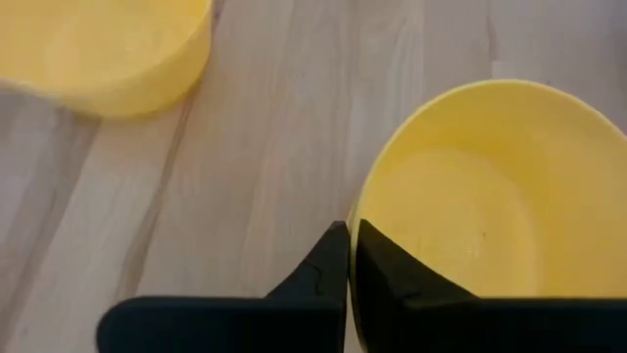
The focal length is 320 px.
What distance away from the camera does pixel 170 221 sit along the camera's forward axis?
0.163 meters

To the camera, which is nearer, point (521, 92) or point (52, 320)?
point (521, 92)

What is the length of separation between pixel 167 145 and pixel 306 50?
105 mm

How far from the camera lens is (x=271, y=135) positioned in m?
0.185

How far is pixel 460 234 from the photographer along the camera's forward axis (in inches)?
5.62

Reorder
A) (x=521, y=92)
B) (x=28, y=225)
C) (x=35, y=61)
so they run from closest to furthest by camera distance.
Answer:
(x=521, y=92)
(x=28, y=225)
(x=35, y=61)

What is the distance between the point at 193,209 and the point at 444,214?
4.88 inches

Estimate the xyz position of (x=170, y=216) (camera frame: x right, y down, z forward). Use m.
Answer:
(-0.075, 0.020, 0.164)

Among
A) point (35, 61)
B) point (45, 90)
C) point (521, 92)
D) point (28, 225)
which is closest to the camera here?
point (521, 92)

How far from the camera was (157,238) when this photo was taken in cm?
16.0

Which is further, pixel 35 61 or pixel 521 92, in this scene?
pixel 35 61

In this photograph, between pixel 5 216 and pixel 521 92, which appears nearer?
pixel 521 92

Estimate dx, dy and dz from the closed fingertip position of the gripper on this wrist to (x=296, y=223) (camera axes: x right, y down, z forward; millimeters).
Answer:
(-21, 6, 59)

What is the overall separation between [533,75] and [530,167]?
119mm

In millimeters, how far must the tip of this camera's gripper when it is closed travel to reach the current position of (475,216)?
71

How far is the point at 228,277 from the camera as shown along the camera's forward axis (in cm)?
15.6

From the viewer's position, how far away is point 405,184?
0.136 meters

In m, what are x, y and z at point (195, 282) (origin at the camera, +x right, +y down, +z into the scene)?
(-0.058, 0.052, 0.154)

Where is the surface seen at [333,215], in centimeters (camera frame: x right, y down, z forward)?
(1.0, 2.0, 17.2)

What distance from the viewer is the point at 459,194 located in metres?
0.142

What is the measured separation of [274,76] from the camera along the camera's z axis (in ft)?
0.652

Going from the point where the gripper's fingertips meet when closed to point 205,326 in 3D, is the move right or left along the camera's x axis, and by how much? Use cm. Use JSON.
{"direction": "left", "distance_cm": 2.3}

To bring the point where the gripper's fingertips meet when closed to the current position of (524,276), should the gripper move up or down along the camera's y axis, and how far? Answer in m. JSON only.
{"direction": "down", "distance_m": 0.026}

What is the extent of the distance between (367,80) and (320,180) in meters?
0.075

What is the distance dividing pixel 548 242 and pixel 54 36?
0.943 feet

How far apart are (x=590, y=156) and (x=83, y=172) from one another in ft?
0.770

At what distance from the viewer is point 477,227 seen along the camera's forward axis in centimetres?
14.4
